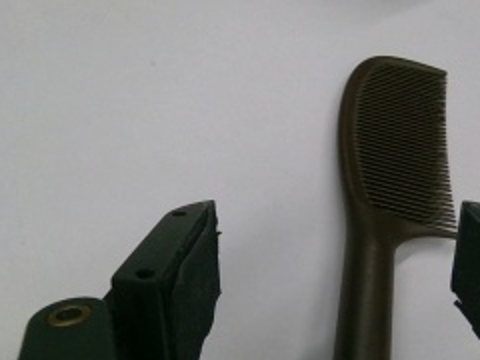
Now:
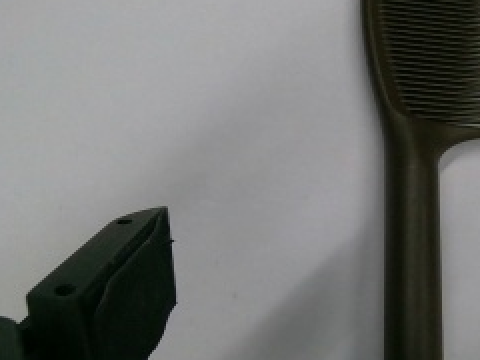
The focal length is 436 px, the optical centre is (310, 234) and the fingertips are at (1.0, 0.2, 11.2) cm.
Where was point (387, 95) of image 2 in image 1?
[352, 187]
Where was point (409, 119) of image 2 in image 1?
[370, 208]
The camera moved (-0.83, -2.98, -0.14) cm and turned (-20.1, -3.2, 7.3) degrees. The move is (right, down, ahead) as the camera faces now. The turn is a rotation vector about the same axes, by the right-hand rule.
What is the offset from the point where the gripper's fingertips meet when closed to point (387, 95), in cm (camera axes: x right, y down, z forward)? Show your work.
In image 1: (352, 187)
Lens distortion: small
With the camera's turn undone = (352, 187) rotated by (20.1, 3.2, -7.3) degrees = (365, 11)
Parallax in y = 11 - 95 = -84 px
Pixels from centre = 11 - 234 = -223 px
Depth = (focal length · move down - pixels from centre · move ahead) / parallax = (436 · (-2.98) - (-223) · (-0.14)) / (-84) = (-1299.28 - 31.22) / (-84) = -1330.5 / (-84) = 15.8 cm
Right of the camera = (x - centre x) · depth / focal length = (387 - 310) · 15.8 / 436 = 2.8 cm
Down from the camera = (y - centre y) · depth / focal length = (95 - 234) · 15.8 / 436 = -5.0 cm
From the fingertips = (right, down, depth) - fingertips = (2.8, -5.0, 15.8) - (1.0, 0.2, 11.2) = (1.8, -5.2, 4.6) cm
If I closed now, would that point be between the fingertips? no
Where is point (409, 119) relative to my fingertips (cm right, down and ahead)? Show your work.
In image 1: (370, 208)
Lens distortion: small
With the camera's turn undone = (370, 208) rotated by (20.1, 3.2, -7.3) degrees = (387, 33)
Parallax in y = 33 - 119 = -86 px
Pixels from centre = 33 - 234 = -201 px
Depth = (focal length · move down - pixels from centre · move ahead) / parallax = (436 · (-2.98) - (-201) · (-0.14)) / (-86) = (-1299.28 - 28.14) / (-86) = -1327.42 / (-86) = 15.4 cm
Right of the camera = (x - centre x) · depth / focal length = (409 - 310) · 15.4 / 436 = 3.5 cm
Down from the camera = (y - centre y) · depth / focal length = (119 - 234) · 15.4 / 436 = -4.1 cm
From the fingertips = (right, down, depth) - fingertips = (3.5, -4.1, 15.4) - (1.0, 0.2, 11.2) = (2.5, -4.3, 4.2) cm
If I closed now, would that point be between the fingertips? no
